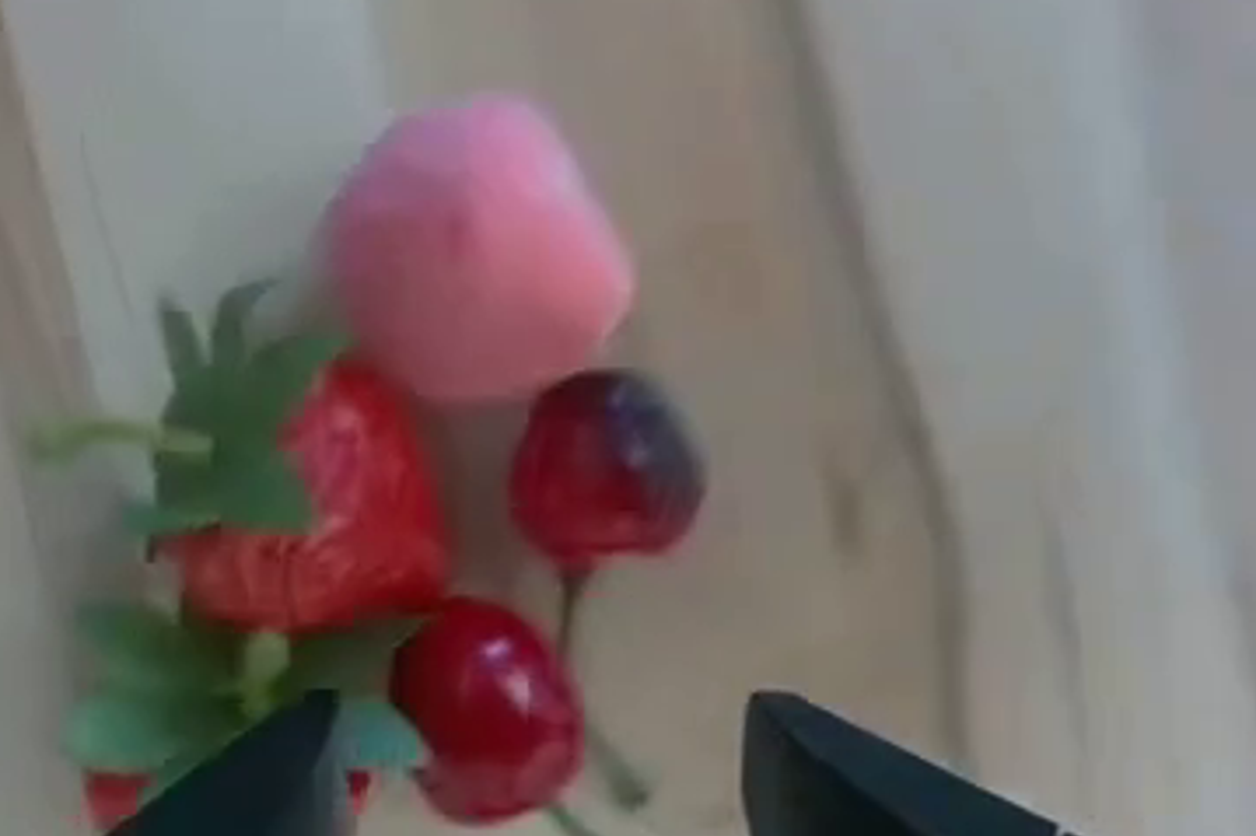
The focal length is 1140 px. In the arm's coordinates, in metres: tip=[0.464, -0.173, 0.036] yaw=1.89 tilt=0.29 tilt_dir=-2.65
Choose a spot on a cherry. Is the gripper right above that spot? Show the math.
Cherry: at (484, 694)
Where the gripper would land: (570, 695)
Offset right in the picture ≈ -0.009 m
Offset up in the picture ≈ 0.001 m
Picture right, in the arm's axes = (cos(yaw), sin(yaw)) = (cos(1.89), sin(1.89)) = (-0.314, 0.949)
Picture up, in the arm's axes = (-sin(yaw), cos(yaw)) = (-0.949, -0.314)
Move = offset right × picture right + offset up × picture up = -0.009 × (-0.314, 0.949) + 0.001 × (-0.949, -0.314) = (0.002, -0.009) m
Target = tip + move = (0.464, -0.173) + (0.002, -0.009) = (0.466, -0.182) m
Length of the move = √(0.002² + (-0.009)²) = 0.009 m
Lined up (within 0.02 m)? 0.009 < 0.02, so yes
